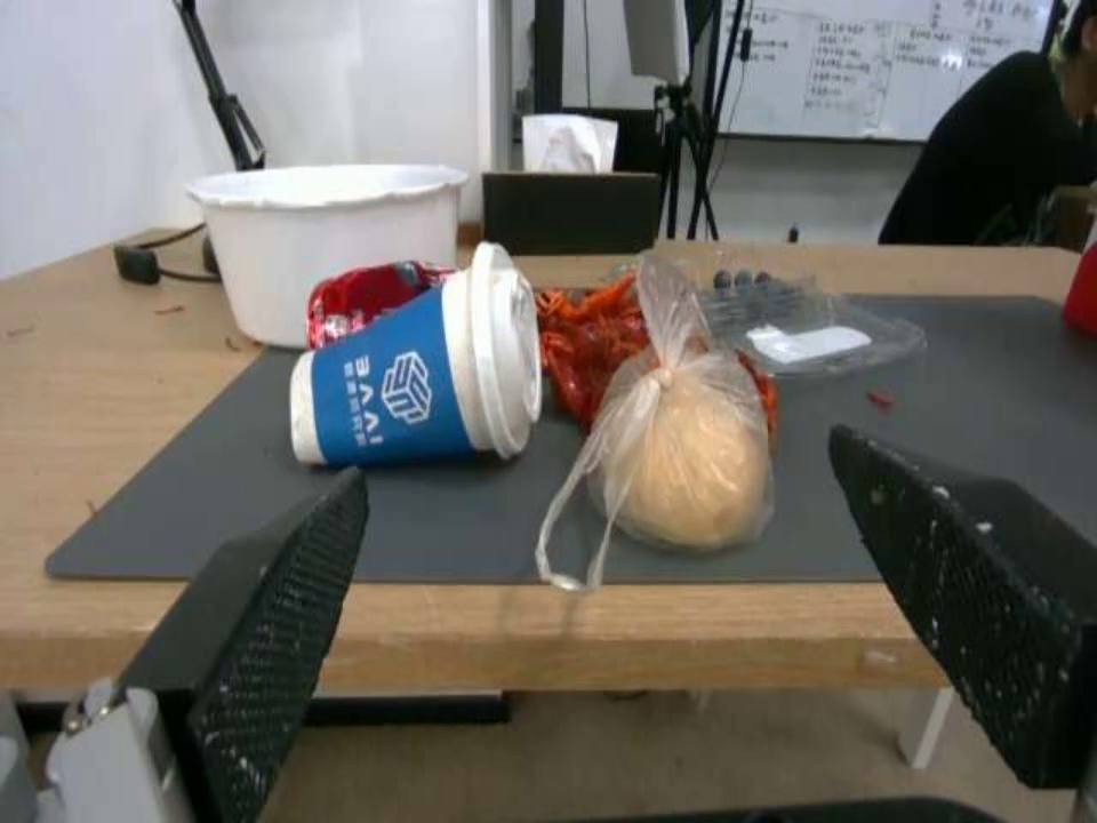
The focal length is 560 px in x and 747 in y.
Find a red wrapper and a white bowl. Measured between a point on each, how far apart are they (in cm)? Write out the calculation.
Red wrapper: pixel (361, 298), depth ≈ 36.2 cm
White bowl: pixel (325, 236), depth ≈ 39.7 cm
Gap across the image ≈ 5.4 cm
Depth gap = 39.7 − 36.2 = 3.5 cm
Straight-line distance = √(gap across the image² + depth gap²) = √(5.4² + 3.5²) = 6.4 cm
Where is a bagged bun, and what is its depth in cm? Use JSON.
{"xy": [686, 458], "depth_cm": 24.8}
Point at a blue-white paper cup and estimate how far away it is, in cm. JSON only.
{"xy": [416, 367], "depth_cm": 28.0}
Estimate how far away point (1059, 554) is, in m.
0.074
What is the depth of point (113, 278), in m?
0.598
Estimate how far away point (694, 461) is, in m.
0.247
